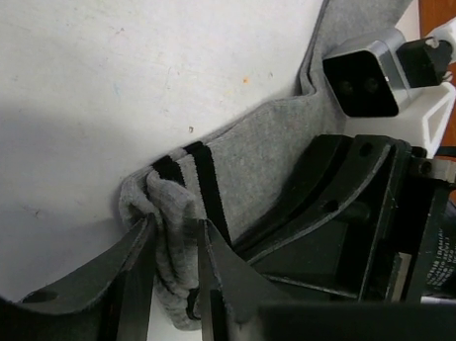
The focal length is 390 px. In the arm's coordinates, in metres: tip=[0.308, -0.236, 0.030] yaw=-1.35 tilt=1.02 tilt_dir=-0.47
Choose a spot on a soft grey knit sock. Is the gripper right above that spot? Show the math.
Soft grey knit sock: pixel (225, 178)
Spot straight below the gripper: (169, 224)
Offset right in the picture ~ 0.046 m
Offset up in the picture ~ 0.012 m
Picture right, in the arm's axes = (cos(yaw), sin(yaw)) = (cos(-1.35), sin(-1.35)) = (0.219, -0.976)
Picture up, in the arm's axes = (-sin(yaw), cos(yaw)) = (0.976, 0.219)
Move = offset right * picture right + offset up * picture up = 0.046 * (0.219, -0.976) + 0.012 * (0.976, 0.219) = (0.022, -0.042) m
New position = tip + move = (0.308, -0.236) + (0.022, -0.042) = (0.330, -0.278) m
Length of the move = sqrt(0.022**2 + (-0.042)**2) = 0.047 m
Lined up (within 0.02 m)? 0.047 >= 0.02, so no
